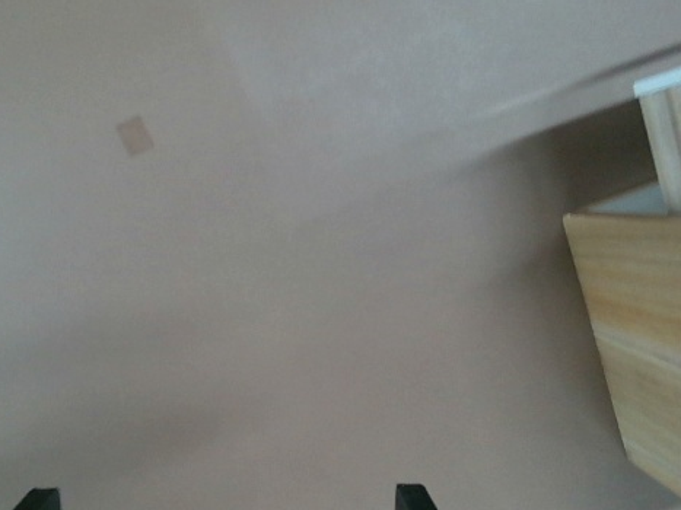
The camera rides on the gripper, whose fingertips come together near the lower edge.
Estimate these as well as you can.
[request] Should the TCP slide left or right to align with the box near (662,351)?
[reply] right
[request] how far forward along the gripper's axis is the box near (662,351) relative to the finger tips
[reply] 271 millimetres
